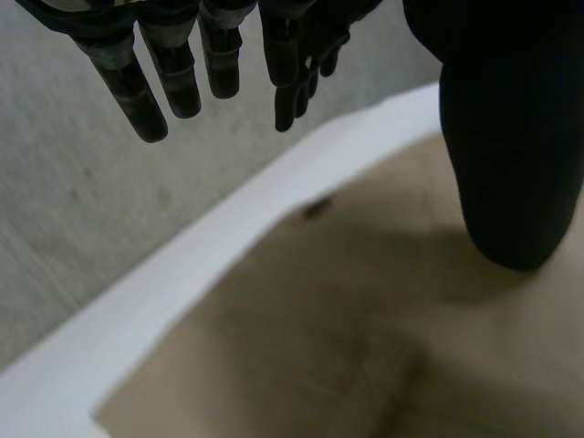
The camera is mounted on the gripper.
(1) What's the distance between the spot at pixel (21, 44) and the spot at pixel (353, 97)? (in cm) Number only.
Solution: 70.7
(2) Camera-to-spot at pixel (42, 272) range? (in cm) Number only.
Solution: 51.9
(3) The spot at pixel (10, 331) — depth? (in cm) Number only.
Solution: 49.5
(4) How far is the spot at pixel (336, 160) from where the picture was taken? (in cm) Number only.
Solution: 54.5
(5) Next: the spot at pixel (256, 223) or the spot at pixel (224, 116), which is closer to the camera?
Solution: spot at pixel (256, 223)
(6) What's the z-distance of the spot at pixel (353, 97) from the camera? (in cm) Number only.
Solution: 94.7
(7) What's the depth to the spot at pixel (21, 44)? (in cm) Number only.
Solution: 50.5
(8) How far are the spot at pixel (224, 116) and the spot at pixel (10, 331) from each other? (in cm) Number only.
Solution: 49.4
